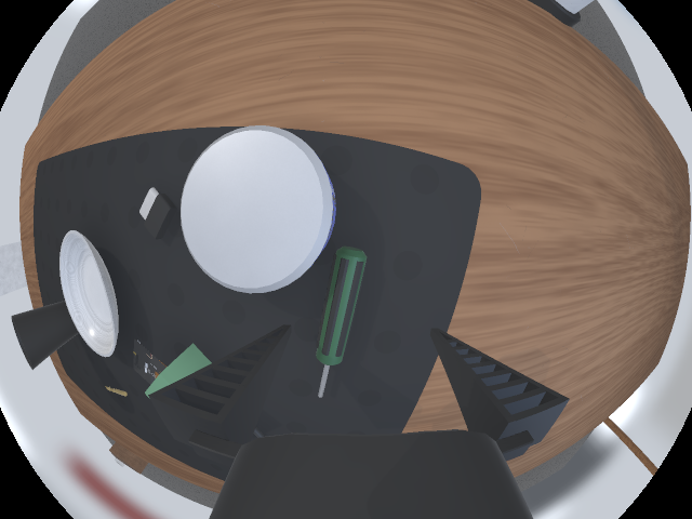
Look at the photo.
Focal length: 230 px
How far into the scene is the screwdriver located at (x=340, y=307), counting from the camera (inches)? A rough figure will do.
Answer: 5 inches
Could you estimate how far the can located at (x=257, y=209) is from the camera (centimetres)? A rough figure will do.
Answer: 10 centimetres
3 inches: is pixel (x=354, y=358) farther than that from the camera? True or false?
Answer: true
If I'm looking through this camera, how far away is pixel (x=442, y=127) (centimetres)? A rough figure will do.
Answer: 12 centimetres
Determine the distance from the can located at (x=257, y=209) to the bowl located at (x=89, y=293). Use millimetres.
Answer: 260 millimetres
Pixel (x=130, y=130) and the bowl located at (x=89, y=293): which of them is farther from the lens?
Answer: the bowl located at (x=89, y=293)
